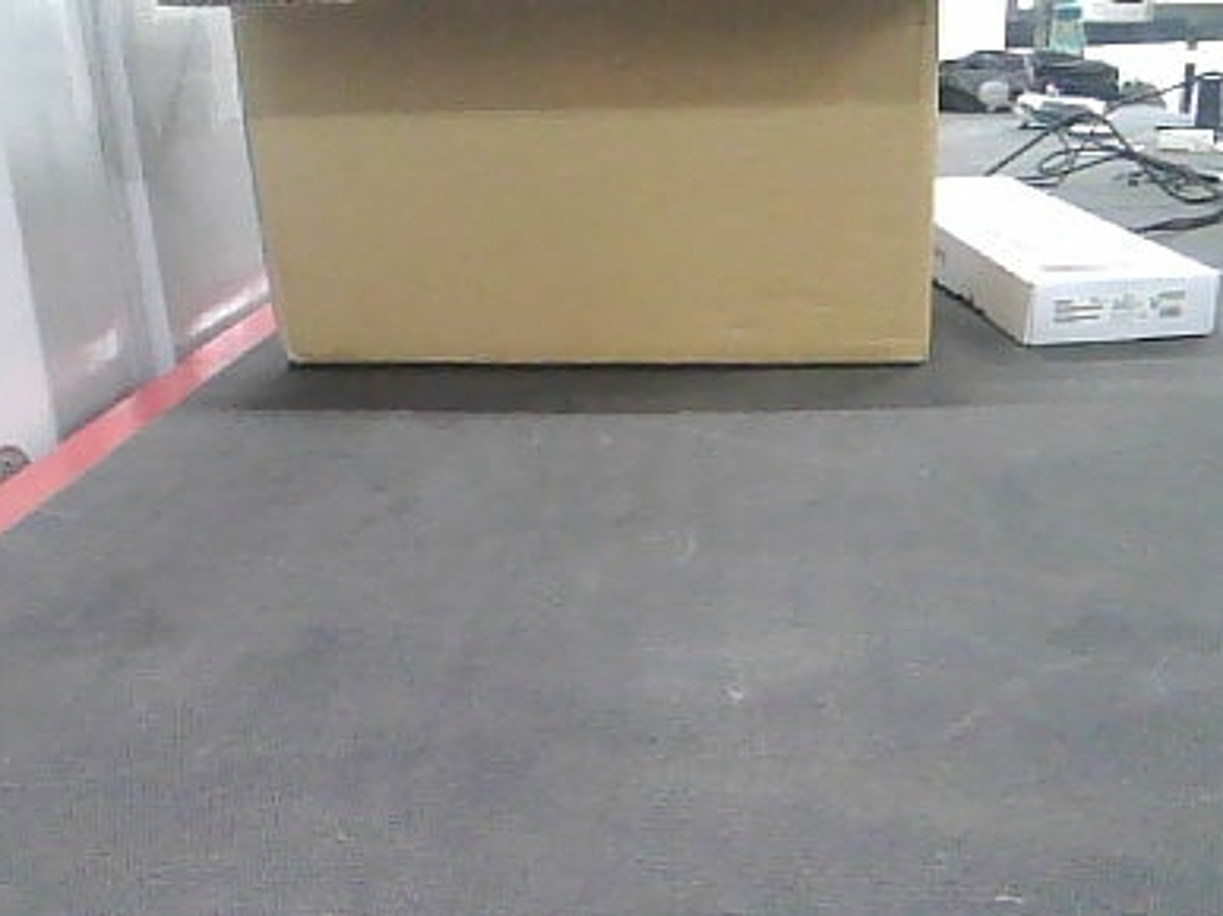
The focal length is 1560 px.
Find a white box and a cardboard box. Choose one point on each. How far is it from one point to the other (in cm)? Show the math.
White box: pixel (1041, 266), depth ≈ 113.8 cm
Cardboard box: pixel (513, 181), depth ≈ 103.1 cm
Gap across the image ≈ 37.2 cm
Depth gap = 113.8 - 103.1 = 10.7 cm
Distance = √(gap across the image² + depth gap²) = √(37.2² + 10.7²) = 38.7 cm
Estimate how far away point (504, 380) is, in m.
1.057
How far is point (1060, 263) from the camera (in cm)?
114.8
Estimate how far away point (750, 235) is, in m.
1.036
